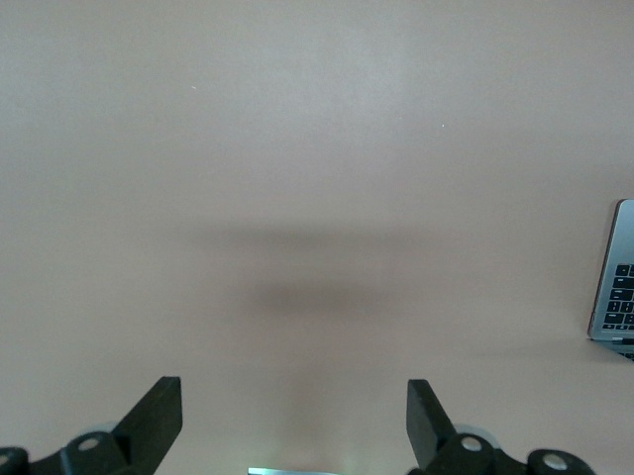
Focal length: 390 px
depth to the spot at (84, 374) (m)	0.597
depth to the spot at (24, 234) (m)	0.546
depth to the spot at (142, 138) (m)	0.512
